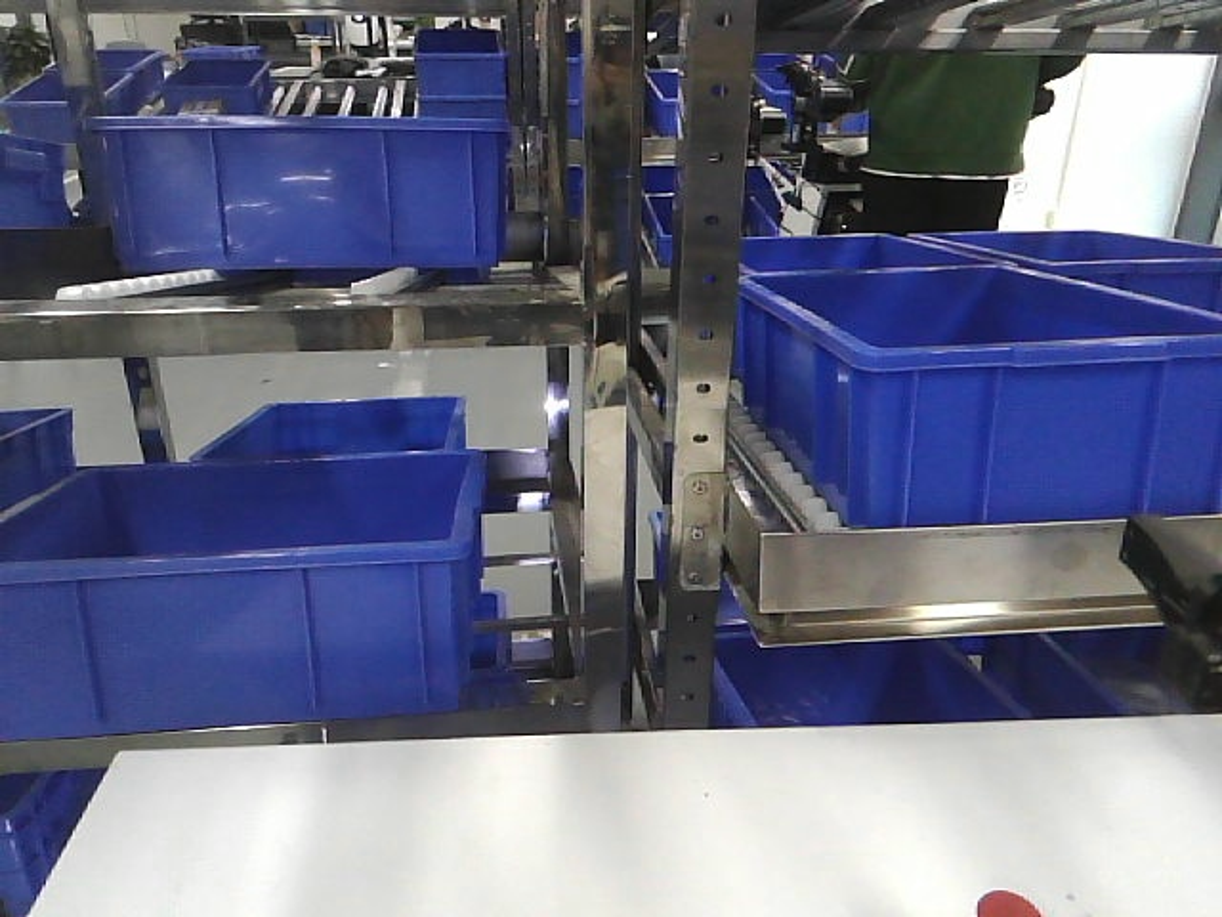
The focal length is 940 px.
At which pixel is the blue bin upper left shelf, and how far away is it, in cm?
(260, 195), 110.5 cm
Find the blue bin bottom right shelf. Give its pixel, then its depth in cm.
(1062, 673), 131.6 cm
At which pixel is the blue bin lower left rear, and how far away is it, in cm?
(340, 426), 157.1 cm
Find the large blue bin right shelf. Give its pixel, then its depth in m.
(951, 390), 0.745 m
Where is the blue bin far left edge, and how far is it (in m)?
(37, 442), 1.419 m
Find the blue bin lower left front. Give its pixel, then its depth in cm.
(168, 595), 84.0 cm
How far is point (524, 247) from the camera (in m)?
1.476
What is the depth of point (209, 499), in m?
1.161
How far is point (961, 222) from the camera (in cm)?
278.5
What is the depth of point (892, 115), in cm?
267.9
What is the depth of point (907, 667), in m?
1.429
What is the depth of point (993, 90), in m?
2.502
